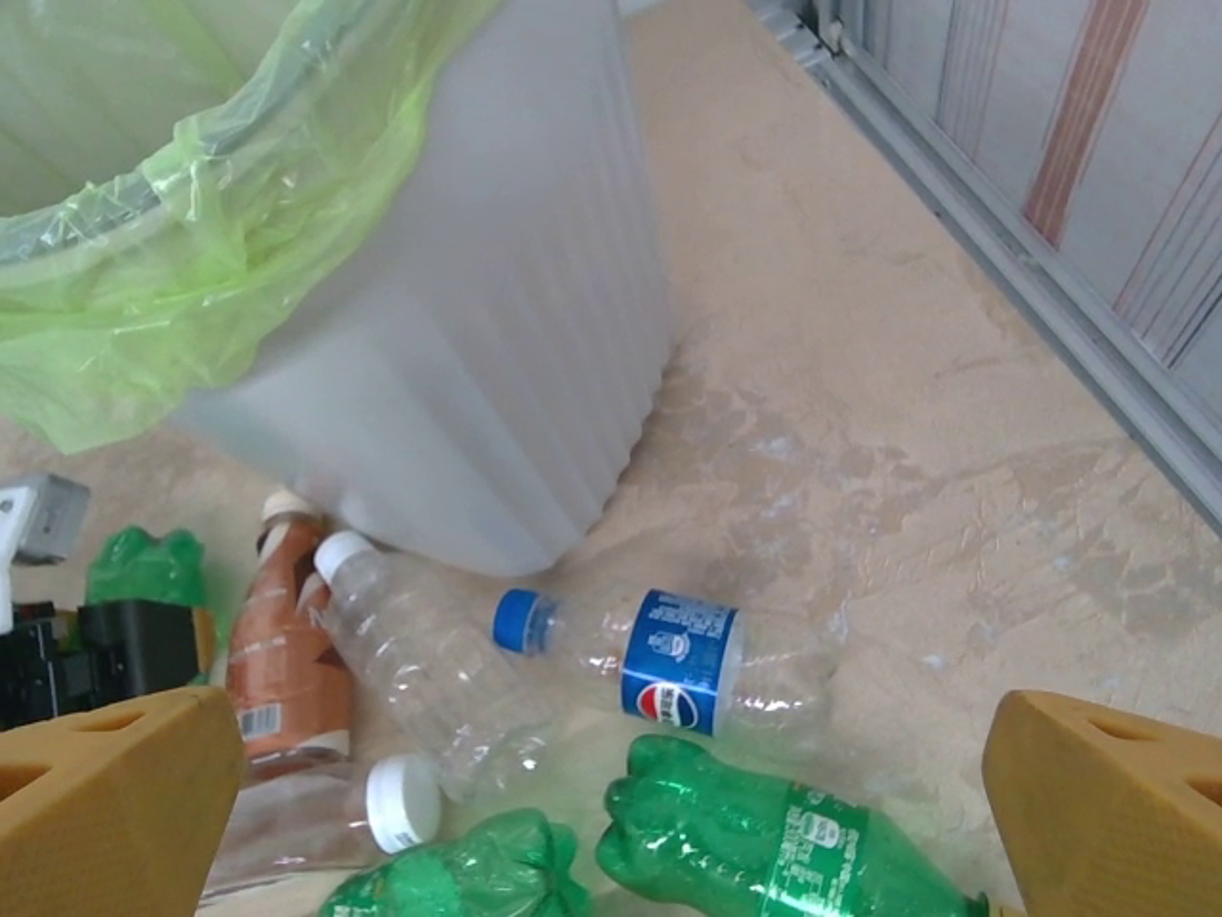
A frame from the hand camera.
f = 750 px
Input: From the camera's view, does putting your hand on the left side of the green bottle located at column 707, row 835 and pushing move the green bottle located at column 707, row 835 toward the brown bottle located at column 287, row 677?
Output: no
Input: Would a gripper moving from the brown bottle located at column 287, row 677 to the green bottle located at column 707, row 835 need to go leftward in the frame?
Output: no
Input: If the white cap located at column 401, row 788 is nudged a bit to the right in the camera view, does the horizontal gap between it and the blue-capped bottle located at column 728, row 673 shrink?
Output: yes
Input: If this photo were flipped left to right, which half would the white cap located at column 401, row 788 appear in, left or right?
Output: right
